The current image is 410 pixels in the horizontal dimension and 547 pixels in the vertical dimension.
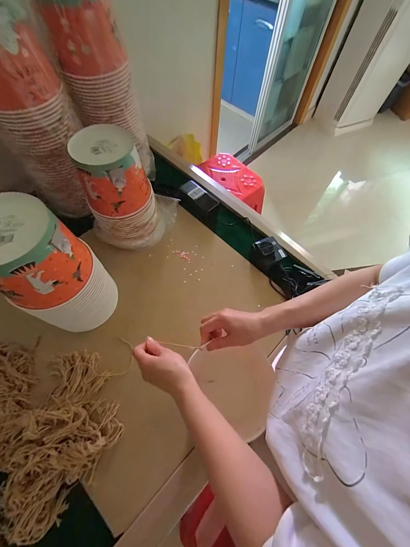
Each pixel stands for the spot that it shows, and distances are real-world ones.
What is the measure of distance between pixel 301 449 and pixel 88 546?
493 mm

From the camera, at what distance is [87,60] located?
51.0 cm

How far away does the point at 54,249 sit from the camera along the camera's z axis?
1.165 feet

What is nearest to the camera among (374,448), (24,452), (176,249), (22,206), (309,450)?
(374,448)

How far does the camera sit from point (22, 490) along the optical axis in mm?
396

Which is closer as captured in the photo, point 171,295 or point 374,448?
point 374,448

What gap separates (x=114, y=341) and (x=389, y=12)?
2.336 m

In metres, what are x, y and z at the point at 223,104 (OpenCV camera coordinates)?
(0.187, -1.731, 2.402)

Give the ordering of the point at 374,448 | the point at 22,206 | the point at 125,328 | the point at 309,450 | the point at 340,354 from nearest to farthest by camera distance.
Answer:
the point at 374,448, the point at 309,450, the point at 340,354, the point at 22,206, the point at 125,328

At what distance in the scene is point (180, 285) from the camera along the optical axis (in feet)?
2.077

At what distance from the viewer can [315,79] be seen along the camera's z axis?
1.812 metres

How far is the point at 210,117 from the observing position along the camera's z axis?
2.200 m

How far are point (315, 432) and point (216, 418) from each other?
146 millimetres

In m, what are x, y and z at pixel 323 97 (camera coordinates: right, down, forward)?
(1.011, -1.499, 1.995)

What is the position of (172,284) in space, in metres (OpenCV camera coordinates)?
(-0.088, 0.029, 0.631)

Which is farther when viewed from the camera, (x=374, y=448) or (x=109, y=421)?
(x=109, y=421)

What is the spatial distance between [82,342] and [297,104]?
2390mm

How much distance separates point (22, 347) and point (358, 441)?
0.631 metres

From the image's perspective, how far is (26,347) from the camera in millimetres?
531

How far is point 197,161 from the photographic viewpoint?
121.9 cm

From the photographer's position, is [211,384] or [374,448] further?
[211,384]

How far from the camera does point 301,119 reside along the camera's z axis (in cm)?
217.9

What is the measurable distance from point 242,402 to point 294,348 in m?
0.192
